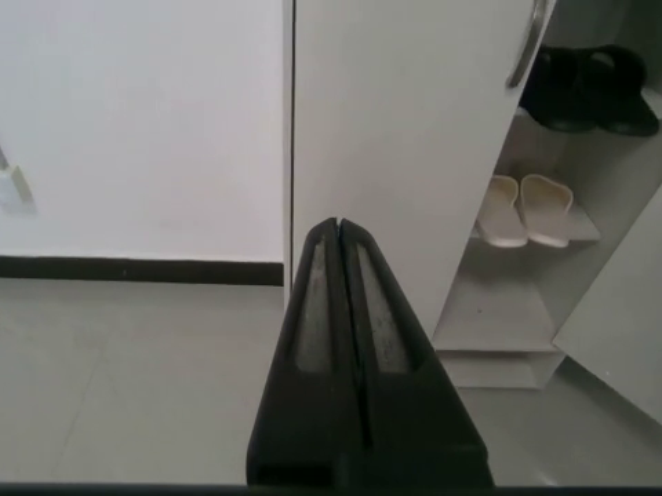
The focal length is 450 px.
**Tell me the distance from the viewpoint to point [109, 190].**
Looking through the camera, point [109, 190] is about 78.7 cm away.

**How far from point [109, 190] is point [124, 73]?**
distance from point [124, 73] to point [109, 190] is roughly 22.3 cm

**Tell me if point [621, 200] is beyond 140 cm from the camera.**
No

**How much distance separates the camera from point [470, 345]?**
From the viewpoint of this photo, point [470, 345] is 74.6 cm away.

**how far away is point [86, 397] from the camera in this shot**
Point [86, 397] sits 75.0 cm from the camera.

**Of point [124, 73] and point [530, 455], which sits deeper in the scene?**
Between point [124, 73] and point [530, 455], the one lying at greater depth is point [530, 455].

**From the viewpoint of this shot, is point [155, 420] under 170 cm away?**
Yes

